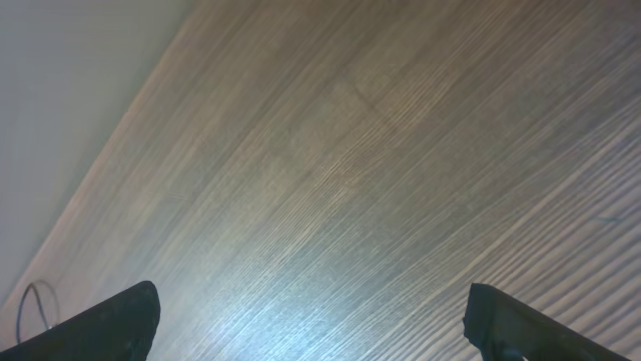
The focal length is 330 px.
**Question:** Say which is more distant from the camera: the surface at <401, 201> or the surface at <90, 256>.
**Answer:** surface at <90, 256>

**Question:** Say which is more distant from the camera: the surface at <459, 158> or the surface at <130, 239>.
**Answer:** surface at <130, 239>

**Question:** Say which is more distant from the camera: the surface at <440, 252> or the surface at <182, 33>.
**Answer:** surface at <182, 33>

